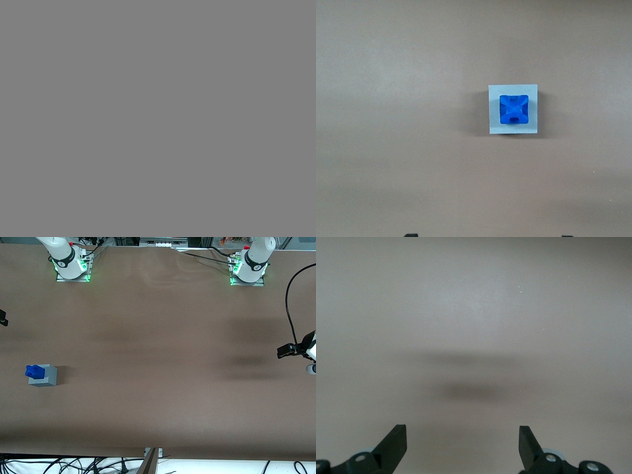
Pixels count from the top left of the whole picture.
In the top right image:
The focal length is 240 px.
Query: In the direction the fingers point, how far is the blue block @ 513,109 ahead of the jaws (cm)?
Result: 29.3 cm
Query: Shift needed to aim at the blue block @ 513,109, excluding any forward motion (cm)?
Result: Right 1.5 cm, up 9.2 cm
